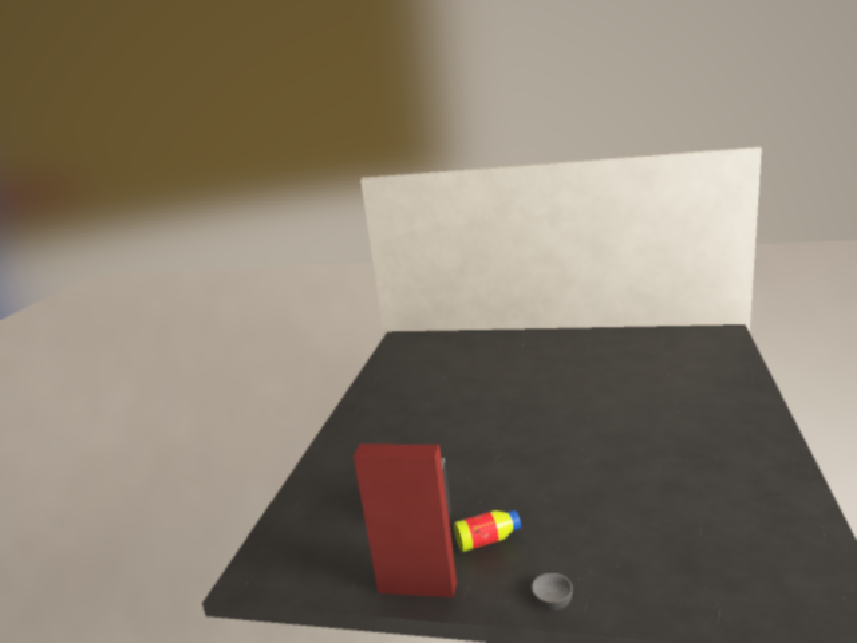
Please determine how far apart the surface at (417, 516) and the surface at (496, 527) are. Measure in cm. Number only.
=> 18.1
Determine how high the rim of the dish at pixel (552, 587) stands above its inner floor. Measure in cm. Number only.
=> 1.3
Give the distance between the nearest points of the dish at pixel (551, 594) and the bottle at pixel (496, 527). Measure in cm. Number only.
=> 9.9
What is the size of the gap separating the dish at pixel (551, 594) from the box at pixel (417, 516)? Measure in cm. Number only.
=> 11.3
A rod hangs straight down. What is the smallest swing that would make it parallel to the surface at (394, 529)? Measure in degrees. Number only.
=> 0
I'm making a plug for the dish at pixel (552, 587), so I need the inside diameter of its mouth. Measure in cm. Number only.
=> 5.3
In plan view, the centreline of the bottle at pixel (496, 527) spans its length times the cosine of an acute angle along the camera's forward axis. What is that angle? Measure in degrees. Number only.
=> 76
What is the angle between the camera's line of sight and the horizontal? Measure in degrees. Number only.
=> 22
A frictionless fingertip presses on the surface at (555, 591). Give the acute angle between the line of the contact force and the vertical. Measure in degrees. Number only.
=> 0
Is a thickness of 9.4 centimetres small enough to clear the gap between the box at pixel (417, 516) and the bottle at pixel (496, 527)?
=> no
